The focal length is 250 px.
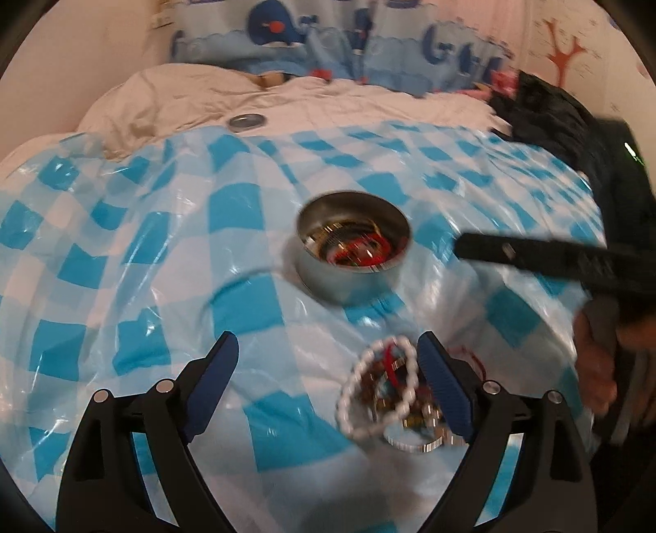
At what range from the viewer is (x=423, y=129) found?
492 millimetres

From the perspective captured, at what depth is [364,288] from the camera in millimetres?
192

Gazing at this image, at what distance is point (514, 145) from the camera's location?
1.974ft

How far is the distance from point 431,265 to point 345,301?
91 millimetres

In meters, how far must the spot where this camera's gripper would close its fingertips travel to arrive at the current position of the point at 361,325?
0.07

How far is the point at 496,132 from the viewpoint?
0.67m

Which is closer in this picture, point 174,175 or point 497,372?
point 497,372

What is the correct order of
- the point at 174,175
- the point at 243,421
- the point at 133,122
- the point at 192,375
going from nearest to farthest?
the point at 192,375 → the point at 243,421 → the point at 174,175 → the point at 133,122

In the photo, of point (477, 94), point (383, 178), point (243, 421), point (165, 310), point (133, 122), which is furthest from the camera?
point (477, 94)

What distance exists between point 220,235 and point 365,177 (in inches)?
7.75

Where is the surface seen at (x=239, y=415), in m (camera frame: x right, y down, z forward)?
(-0.055, 0.094, 0.135)

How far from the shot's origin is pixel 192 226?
0.21m

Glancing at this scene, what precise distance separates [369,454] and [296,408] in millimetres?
55

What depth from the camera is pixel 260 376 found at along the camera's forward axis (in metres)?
0.16

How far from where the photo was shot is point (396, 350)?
164 millimetres

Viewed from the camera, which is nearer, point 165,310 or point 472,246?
point 472,246

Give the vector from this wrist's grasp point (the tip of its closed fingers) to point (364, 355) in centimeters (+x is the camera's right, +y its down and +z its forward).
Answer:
(2.8, 2.9, 4.3)

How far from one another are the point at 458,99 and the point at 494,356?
1080 mm

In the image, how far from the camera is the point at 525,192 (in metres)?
0.34

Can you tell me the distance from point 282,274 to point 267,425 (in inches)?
5.00

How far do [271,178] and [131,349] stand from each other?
0.22 metres

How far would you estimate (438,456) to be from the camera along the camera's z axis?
112 mm

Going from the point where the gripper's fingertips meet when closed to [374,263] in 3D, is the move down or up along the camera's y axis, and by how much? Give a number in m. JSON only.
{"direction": "up", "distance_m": 0.038}

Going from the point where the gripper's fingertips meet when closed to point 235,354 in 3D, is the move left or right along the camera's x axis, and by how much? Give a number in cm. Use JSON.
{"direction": "left", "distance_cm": 4.2}

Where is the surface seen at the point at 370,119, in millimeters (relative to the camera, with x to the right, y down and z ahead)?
(125, -414, 611)

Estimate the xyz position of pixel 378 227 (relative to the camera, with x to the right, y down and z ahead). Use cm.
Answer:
(5.1, -3.9, 24.0)

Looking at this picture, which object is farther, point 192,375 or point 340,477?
point 340,477
